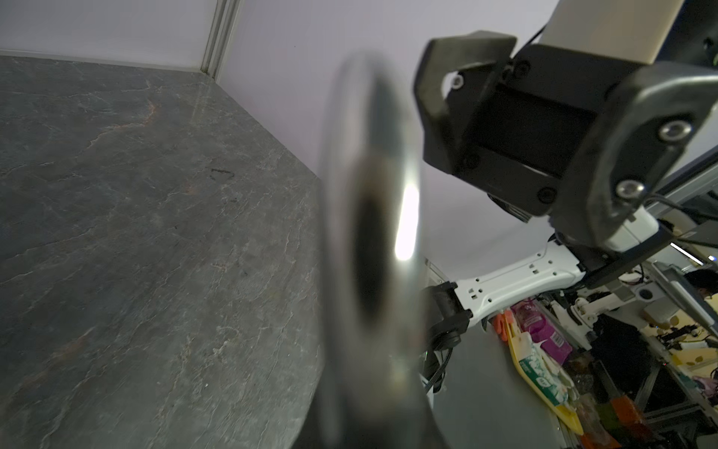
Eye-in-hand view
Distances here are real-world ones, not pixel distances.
Prompt: Measure point x=273, y=131 to point x=306, y=60, straight line.
Response: 7.7 inches.

Prompt: Tell me if point x=132, y=74 is beyond 8 inches from the camera.
Response: Yes.

Prompt: quick q: point x=259, y=374 farther from cam than point x=237, y=81?
Response: No.

Prompt: Out of point x=273, y=131 and point x=91, y=341, which is closer in?
Response: Point x=91, y=341.

